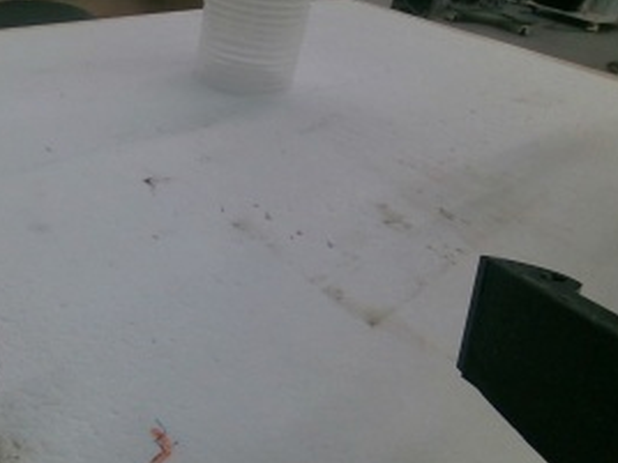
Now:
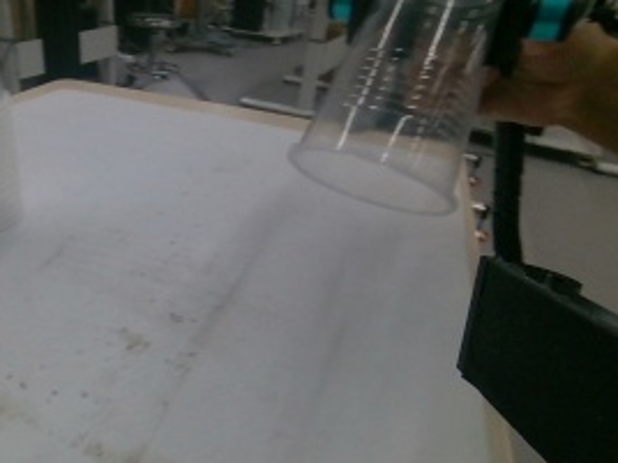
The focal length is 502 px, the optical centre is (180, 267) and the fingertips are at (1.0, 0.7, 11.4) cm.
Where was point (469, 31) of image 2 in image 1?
out of view
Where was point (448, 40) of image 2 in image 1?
out of view
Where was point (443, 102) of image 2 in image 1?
out of view
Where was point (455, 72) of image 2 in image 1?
out of view
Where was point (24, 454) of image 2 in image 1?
[260, 270]
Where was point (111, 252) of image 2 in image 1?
[380, 139]
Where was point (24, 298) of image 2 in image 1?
[281, 150]
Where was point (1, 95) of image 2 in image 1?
out of view
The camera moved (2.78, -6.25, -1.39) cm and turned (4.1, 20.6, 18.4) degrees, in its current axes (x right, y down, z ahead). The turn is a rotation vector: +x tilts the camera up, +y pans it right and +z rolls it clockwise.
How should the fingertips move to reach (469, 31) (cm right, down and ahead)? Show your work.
Match in image 1: out of view, so can't triangulate
Depth by eye ≈ 18.4 cm
Right of the camera ≈ 10.7 cm
Down from the camera ≈ -8.8 cm
From the fingertips = (right, down, depth) − fingertips = (10.7, -8.8, 18.4) − (1.0, 0.7, 11.4) = (9.7, -9.5, 7.0) cm
Between the fingers? no
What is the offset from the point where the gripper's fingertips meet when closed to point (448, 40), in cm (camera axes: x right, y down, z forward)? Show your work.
Match in image 1: out of view, so can't triangulate
Depth by eye ≈ 18.2 cm
Right of the camera = (x − centre x) × depth ÷ focal length = (448 − 180) × 18.2 ÷ 502 = 9.7 cm
Down from the camera = (y − centre y) × depth ÷ focal length = (40 − 267) × 18.2 ÷ 502 = -8.2 cm
From the fingertips = (right, down, depth) − fingertips = (9.7, -8.2, 18.2) − (1.0, 0.7, 11.4) = (8.7, -8.9, 6.8) cm
Between the fingers? no
